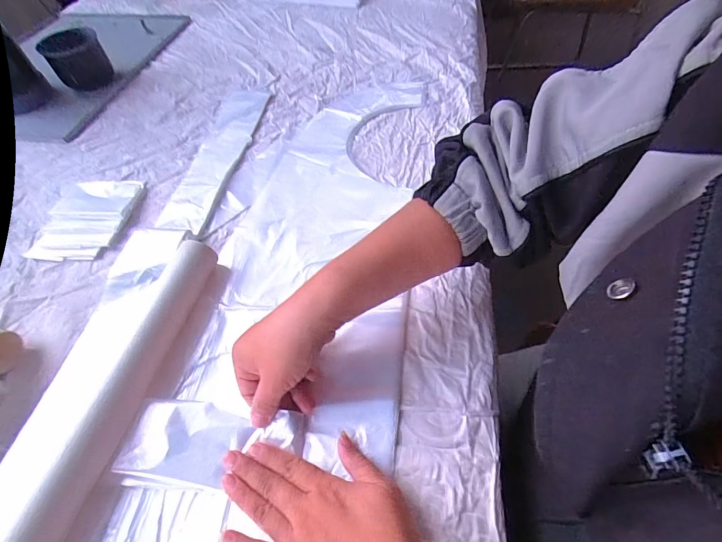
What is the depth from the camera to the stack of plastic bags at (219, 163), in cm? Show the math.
Edge pixels: (252, 90), (178, 230)
Actual span across the line of sight ≈ 22.4 cm
Span in pixels = √((252 − 178)² + (230 − 90)²) = 158 px
Focal length ≈ 370 px
Distance = focal length × actual span / span in pixels = 370 × 22.4 / 158 = 52.5 cm
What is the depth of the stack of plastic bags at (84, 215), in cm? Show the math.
Edge pixels: (24, 255), (143, 183)
Actual span across the line of sight ≈ 17.2 cm
Span in pixels = √((143 − 24)² + (255 − 183)²) = 139 px
Distance = focal length × actual span / span in pixels = 370 × 17.2 / 139 = 45.8 cm
